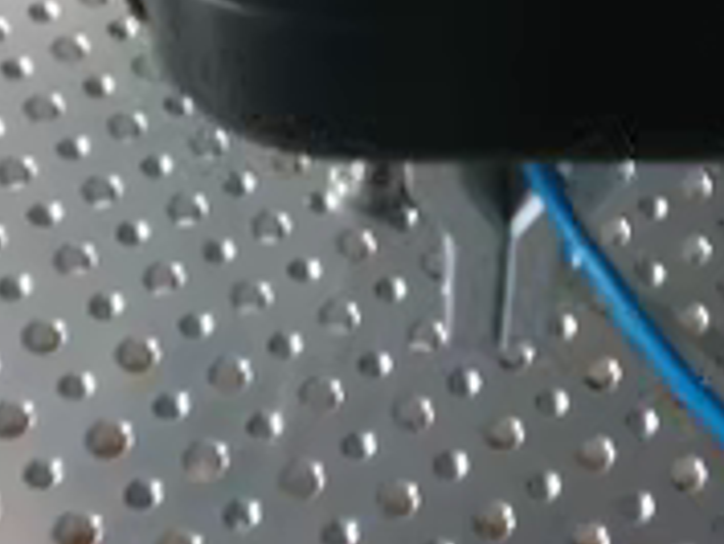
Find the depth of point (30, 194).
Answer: Its depth is about 28.7 cm.
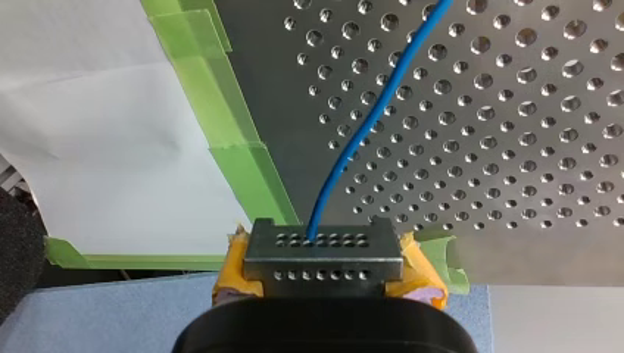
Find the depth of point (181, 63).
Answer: Its depth is about 27.1 cm.
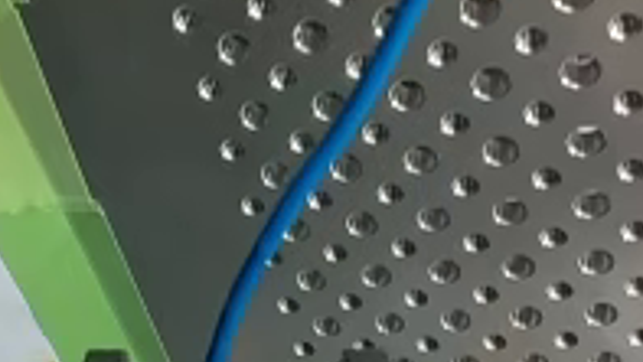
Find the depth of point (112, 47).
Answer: Its depth is about 26.1 cm.
